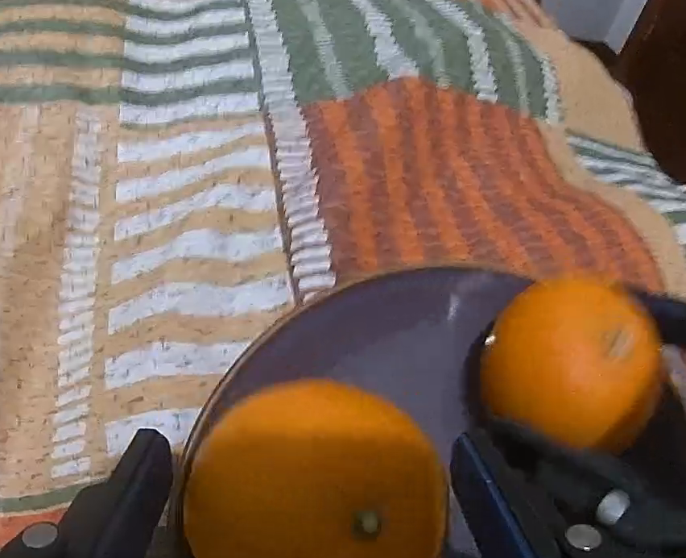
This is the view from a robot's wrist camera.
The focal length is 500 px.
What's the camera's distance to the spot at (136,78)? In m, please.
0.240
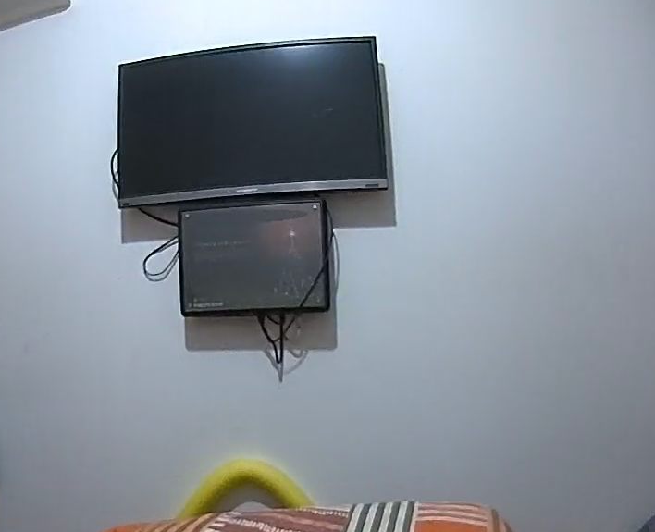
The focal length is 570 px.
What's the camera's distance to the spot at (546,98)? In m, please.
1.537
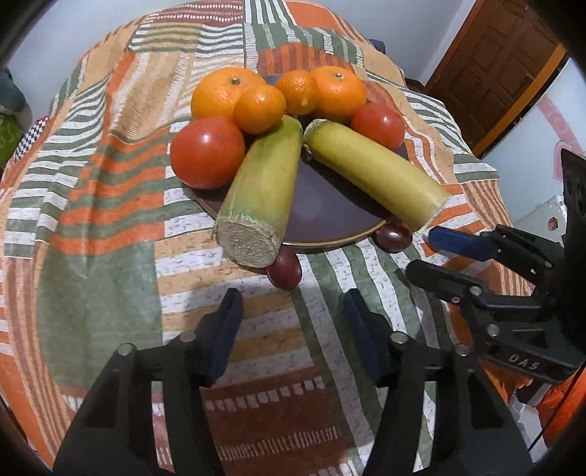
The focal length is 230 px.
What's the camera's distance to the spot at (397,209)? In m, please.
0.130
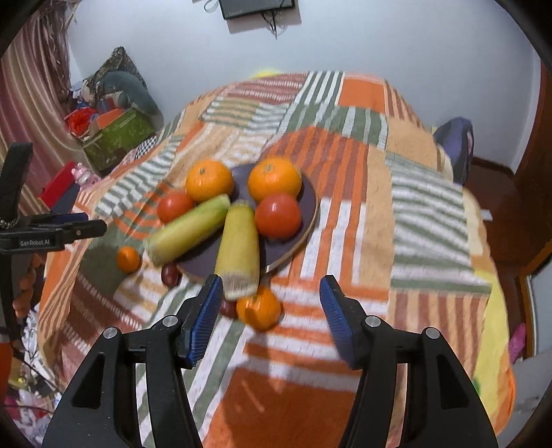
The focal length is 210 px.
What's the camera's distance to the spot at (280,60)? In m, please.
0.949
